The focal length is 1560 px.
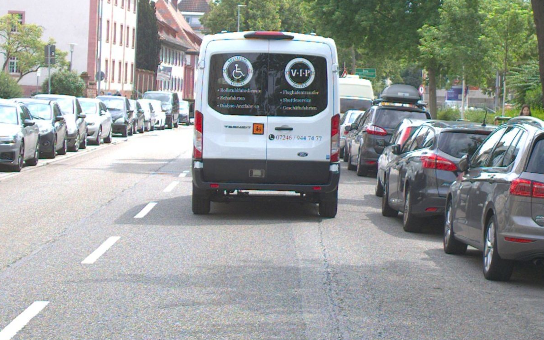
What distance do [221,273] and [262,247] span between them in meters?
2.55

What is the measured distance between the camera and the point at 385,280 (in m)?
13.9

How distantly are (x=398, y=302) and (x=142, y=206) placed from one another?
1095 centimetres

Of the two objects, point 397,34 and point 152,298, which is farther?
point 397,34

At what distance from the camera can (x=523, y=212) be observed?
47.5ft

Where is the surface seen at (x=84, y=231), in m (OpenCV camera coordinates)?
(-2.23, 0.72, 18.61)

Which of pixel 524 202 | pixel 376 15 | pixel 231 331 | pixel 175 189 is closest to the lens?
pixel 231 331

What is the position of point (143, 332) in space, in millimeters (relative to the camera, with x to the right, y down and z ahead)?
(-855, 1076, 10388)

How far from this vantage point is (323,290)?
13016 millimetres

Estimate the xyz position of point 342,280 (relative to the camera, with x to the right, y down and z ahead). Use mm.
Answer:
(623, 969, 13745)

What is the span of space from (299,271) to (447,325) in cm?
322

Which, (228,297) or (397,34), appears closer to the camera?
(228,297)

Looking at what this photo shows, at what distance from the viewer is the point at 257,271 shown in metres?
14.3

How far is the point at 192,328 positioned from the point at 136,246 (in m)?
6.21

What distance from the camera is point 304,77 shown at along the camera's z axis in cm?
2006

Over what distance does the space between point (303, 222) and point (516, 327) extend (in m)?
8.90

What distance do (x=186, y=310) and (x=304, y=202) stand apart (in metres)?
9.49

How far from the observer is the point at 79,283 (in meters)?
13.3

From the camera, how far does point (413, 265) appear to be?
15547 millimetres

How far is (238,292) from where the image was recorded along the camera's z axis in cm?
1271

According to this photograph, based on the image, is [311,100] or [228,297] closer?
[228,297]

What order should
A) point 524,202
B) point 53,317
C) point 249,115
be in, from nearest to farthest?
point 53,317 → point 524,202 → point 249,115

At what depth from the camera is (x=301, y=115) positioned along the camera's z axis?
65.4 ft
